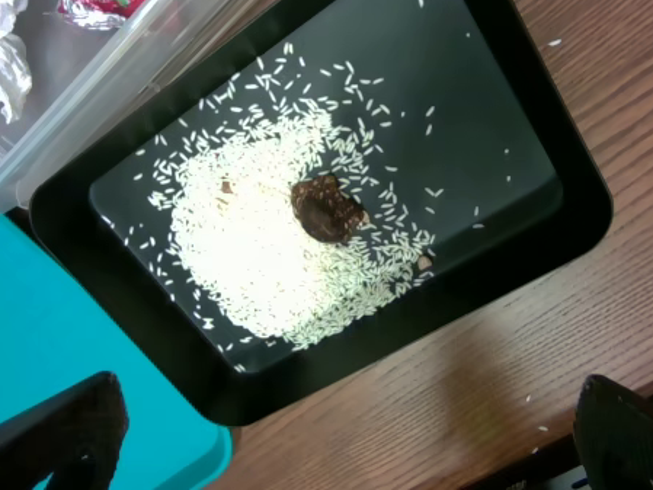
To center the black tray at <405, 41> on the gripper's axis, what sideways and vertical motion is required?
Right: 2.9 centimeters and up: 5.7 centimeters.
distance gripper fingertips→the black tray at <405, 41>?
20.6 centimeters.
